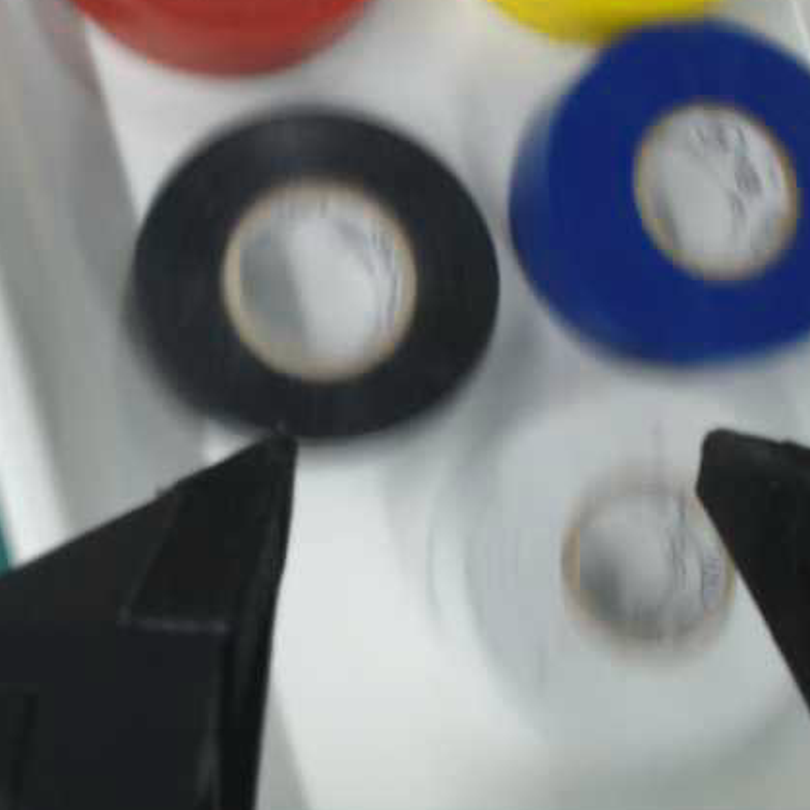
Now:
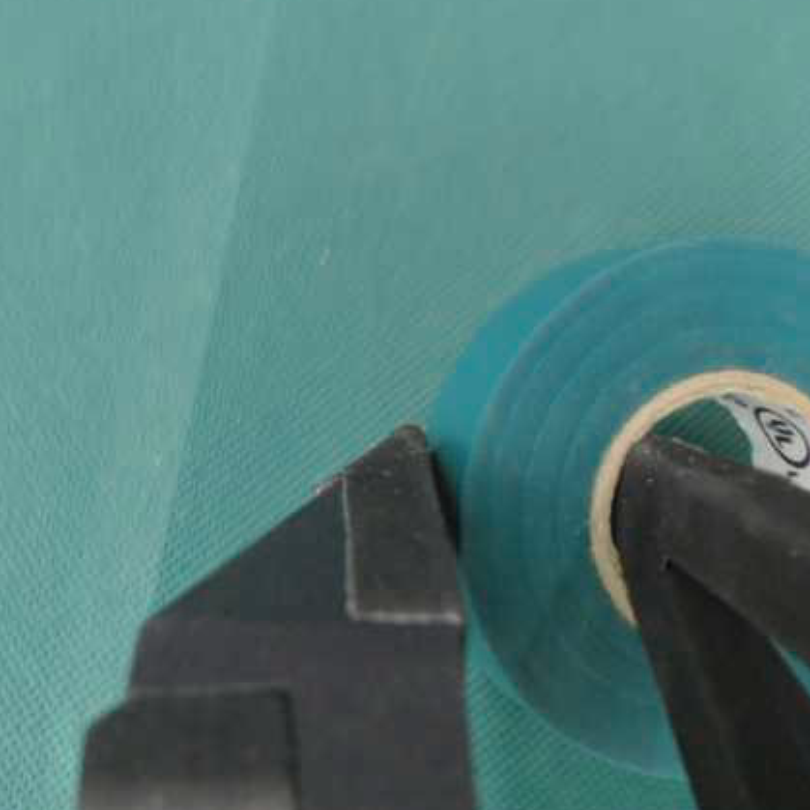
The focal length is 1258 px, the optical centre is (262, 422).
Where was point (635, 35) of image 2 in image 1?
out of view
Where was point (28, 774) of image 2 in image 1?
out of view
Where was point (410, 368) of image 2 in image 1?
out of view
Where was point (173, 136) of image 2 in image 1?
out of view
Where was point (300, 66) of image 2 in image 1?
out of view
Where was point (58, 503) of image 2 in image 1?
out of view
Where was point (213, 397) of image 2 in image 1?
out of view
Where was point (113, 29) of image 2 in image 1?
out of view
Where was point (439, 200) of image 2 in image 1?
out of view
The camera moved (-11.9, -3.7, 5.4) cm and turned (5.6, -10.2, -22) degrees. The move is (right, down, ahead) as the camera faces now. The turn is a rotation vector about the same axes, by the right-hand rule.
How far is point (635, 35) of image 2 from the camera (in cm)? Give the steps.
In image 1: out of view, so can't triangulate
Estimated depth ≈ 21.2 cm
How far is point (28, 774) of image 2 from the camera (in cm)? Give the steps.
In image 1: out of view, so can't triangulate
Estimated depth ≈ 18.9 cm
